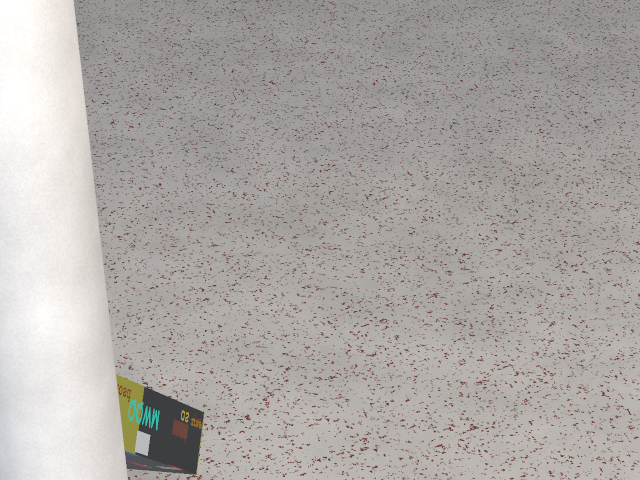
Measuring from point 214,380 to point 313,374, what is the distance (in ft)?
0.23

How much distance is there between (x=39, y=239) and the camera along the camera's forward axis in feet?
1.86

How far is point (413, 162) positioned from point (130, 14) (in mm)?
446

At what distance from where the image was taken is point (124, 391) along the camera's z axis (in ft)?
3.12

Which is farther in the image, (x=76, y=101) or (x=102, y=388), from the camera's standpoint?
(x=102, y=388)

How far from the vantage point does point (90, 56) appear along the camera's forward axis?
1.71 metres

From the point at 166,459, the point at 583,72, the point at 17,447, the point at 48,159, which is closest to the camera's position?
the point at 48,159

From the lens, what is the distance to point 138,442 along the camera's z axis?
0.97m

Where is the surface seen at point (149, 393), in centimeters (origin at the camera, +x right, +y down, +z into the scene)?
(-9.7, 8.7, 98.3)

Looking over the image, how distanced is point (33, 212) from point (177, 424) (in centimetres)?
47.7

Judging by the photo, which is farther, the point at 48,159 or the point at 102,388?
the point at 102,388

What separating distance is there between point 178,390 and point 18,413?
0.58 meters

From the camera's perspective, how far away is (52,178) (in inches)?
22.08

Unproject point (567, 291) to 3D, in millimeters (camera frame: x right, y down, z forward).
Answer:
(189, 39, 1324)

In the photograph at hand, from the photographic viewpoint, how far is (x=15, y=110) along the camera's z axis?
548 millimetres

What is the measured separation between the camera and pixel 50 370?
586 millimetres

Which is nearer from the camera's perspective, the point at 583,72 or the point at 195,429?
the point at 195,429

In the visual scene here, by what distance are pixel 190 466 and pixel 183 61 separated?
73.7 cm

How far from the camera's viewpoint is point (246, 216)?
141.4cm

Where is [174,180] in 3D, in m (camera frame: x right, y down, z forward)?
(-0.123, -0.050, 1.469)

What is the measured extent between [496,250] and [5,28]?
2.883 feet

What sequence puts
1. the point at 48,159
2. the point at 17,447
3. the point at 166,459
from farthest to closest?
the point at 166,459 → the point at 17,447 → the point at 48,159

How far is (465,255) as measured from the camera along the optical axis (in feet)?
4.49
